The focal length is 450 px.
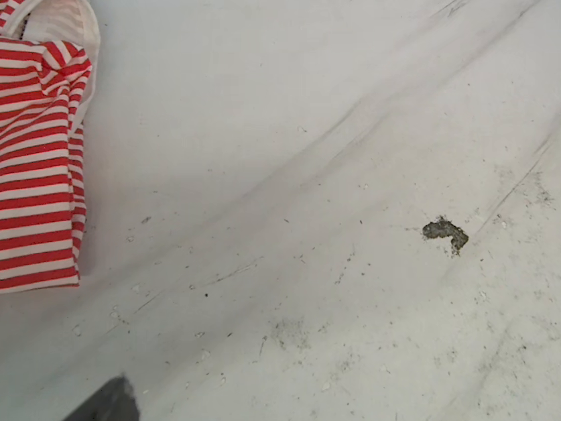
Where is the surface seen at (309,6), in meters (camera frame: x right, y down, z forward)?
(0.027, -0.171, 0.389)

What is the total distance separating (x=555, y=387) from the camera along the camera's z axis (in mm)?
258

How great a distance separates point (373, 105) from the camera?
1.130 ft

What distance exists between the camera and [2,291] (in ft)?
0.859

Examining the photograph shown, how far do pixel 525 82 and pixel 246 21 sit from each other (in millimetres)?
247

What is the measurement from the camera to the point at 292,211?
12.09 inches

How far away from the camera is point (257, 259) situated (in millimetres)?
294

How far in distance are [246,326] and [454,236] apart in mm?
144

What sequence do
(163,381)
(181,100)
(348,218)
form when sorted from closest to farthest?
(163,381)
(348,218)
(181,100)

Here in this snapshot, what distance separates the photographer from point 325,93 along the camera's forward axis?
13.73 inches

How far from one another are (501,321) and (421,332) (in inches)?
2.07

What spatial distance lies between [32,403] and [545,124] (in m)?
0.379

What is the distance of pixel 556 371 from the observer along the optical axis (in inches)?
10.31

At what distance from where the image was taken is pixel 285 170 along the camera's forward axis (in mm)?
320

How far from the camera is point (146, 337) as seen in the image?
10.91 inches

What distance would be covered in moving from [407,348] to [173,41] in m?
0.276

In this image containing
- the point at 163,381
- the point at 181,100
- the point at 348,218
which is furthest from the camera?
the point at 181,100

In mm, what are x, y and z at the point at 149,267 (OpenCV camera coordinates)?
(-74, 29, 293)

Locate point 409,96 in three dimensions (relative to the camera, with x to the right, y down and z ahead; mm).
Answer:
(105, -87, 348)

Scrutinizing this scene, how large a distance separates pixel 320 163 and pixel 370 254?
7.1 cm

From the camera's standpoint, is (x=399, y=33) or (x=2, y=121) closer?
(x=2, y=121)

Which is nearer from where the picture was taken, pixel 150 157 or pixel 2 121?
pixel 2 121

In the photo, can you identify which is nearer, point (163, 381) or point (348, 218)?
point (163, 381)
